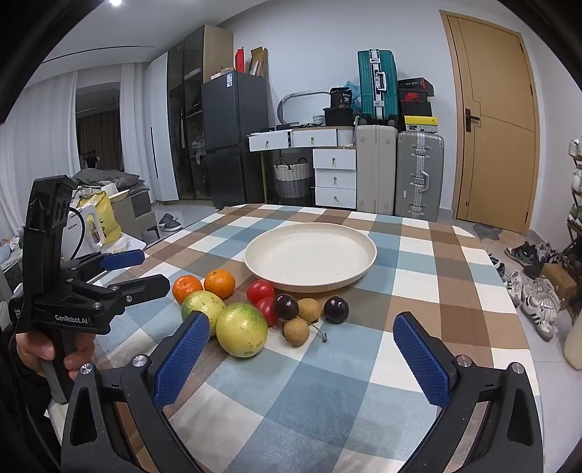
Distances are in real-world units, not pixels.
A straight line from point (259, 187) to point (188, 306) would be 223 centimeters long.
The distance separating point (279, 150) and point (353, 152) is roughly 86 centimeters.
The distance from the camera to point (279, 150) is 213 centimeters.
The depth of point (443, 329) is 21 centimeters.
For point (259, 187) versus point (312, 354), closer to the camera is point (312, 354).
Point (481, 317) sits 21 centimeters from the camera.
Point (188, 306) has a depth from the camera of 21 centimeters.
